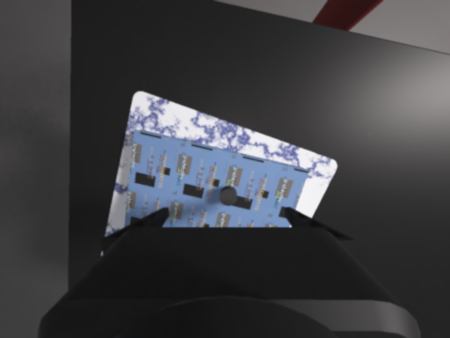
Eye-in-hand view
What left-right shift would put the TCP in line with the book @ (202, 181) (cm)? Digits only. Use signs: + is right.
-2.9
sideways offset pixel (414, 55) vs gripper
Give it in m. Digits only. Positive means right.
0.202
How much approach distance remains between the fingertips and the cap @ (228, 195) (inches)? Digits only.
1.6
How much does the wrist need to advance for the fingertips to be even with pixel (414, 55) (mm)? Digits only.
71
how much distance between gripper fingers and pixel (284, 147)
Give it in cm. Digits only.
11.3
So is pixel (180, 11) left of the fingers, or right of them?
left
